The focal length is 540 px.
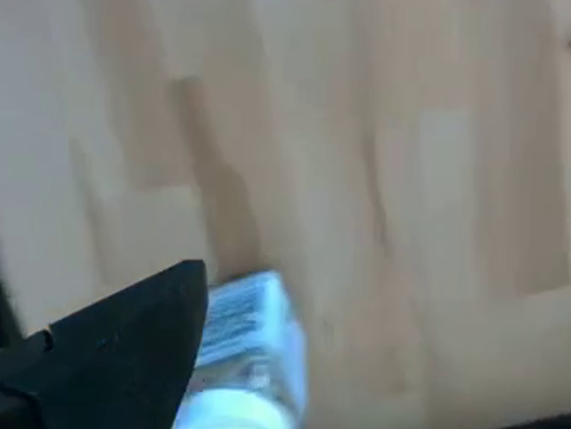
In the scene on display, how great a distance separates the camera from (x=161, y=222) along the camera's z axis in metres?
0.265

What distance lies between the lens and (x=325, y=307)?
27.7 cm

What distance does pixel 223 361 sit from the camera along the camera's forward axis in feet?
0.645

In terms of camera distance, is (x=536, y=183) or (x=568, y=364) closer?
(x=536, y=183)

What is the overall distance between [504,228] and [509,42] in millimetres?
91

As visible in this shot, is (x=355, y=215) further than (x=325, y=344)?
No

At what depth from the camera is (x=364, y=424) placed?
29.8cm

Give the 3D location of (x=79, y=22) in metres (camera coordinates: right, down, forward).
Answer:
(-0.085, -0.081, 0.239)

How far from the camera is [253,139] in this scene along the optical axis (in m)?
0.252

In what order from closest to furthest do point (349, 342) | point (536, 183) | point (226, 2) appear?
point (226, 2) → point (536, 183) → point (349, 342)

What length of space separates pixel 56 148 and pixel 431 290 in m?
0.189

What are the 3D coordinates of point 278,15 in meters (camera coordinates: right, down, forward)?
(-0.002, -0.086, 0.235)

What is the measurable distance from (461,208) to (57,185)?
0.619ft

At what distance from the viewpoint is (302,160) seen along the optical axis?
0.255 metres

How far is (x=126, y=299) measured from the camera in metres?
0.087

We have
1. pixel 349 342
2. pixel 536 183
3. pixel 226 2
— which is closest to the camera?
pixel 226 2

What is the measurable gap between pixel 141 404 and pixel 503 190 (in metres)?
0.219

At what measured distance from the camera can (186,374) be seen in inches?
3.91

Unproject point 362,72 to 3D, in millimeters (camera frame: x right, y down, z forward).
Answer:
(35, -64, 242)

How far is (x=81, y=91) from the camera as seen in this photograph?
0.812 feet

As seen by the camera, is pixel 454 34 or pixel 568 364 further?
pixel 568 364

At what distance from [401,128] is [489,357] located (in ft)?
0.446
